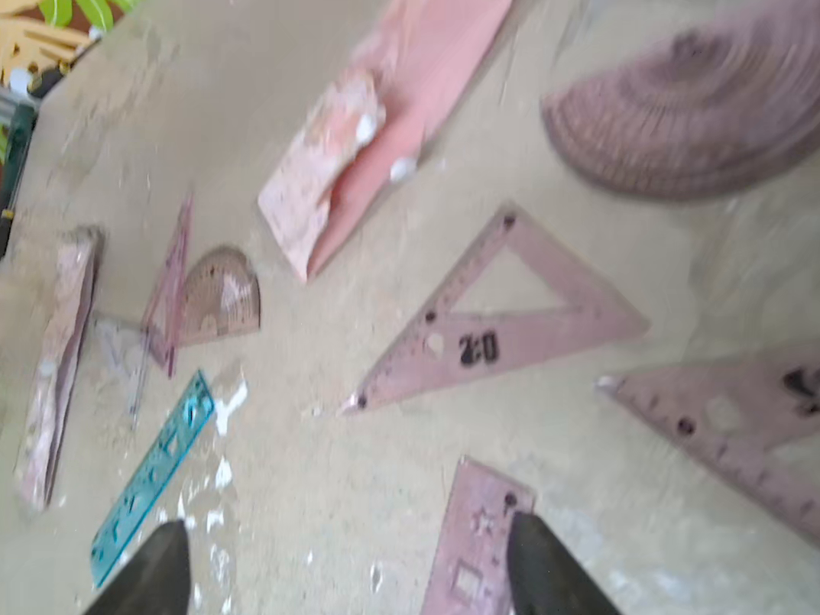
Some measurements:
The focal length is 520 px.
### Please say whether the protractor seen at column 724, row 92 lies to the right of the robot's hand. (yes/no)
Yes.

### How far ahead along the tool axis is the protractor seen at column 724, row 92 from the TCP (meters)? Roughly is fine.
0.11 meters.

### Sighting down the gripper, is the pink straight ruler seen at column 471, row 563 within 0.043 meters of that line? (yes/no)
No.

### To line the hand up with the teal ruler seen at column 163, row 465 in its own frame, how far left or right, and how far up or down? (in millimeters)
Left by 116 millimeters / down by 167 millimeters.

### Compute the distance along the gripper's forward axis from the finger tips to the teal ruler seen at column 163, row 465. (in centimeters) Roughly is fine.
17 centimeters.

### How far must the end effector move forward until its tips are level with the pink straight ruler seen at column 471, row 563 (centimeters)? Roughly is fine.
6 centimeters.

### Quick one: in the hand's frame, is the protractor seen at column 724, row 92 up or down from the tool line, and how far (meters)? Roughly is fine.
Up by 0.06 meters.

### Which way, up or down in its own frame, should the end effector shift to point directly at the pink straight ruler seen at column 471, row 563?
Down.

